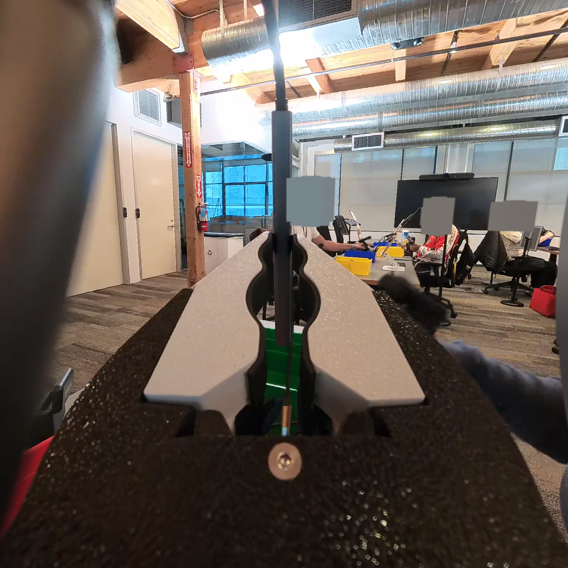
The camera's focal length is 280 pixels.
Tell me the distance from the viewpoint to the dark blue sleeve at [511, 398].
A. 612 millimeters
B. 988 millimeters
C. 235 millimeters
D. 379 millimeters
D
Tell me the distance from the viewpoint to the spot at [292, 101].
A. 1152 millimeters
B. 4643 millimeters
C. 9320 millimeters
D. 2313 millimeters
B
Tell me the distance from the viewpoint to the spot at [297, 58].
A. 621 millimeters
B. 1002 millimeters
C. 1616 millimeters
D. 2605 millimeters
D
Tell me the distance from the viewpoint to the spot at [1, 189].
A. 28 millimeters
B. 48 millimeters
B
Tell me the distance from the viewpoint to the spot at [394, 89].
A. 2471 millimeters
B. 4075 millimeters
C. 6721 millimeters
B
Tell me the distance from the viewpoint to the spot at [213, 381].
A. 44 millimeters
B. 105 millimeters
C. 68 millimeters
C
